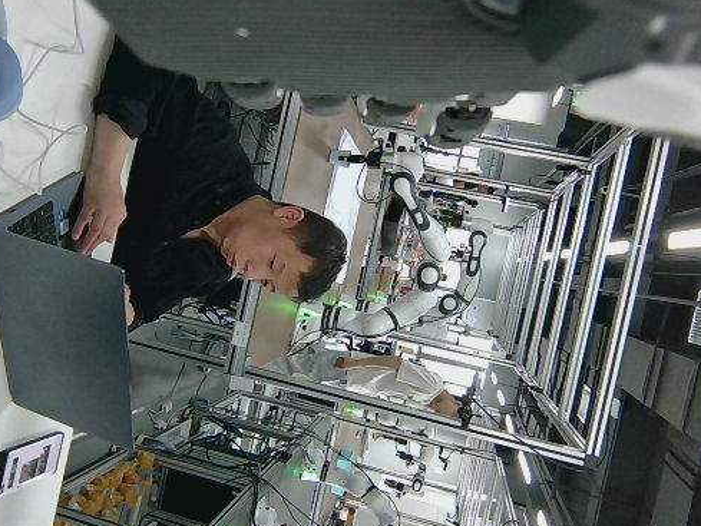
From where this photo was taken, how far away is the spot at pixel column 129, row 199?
1158 mm

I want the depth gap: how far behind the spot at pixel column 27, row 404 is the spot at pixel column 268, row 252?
164 mm

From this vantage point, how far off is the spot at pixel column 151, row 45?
99 mm

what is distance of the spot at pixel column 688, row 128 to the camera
104 mm

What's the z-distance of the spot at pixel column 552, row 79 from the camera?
92 mm

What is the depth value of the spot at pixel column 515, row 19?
87 mm

